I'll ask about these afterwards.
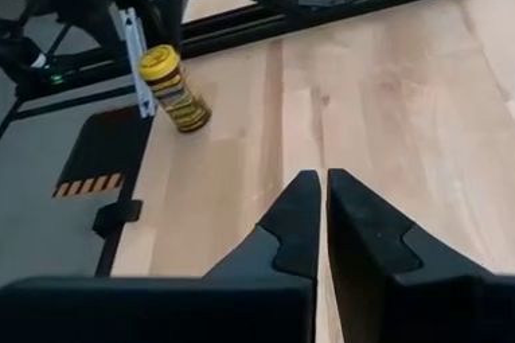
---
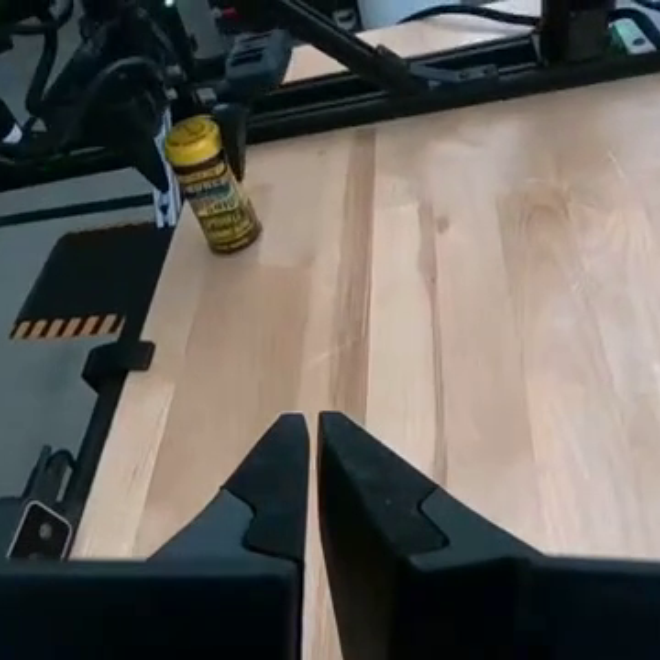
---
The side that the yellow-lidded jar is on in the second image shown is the left.
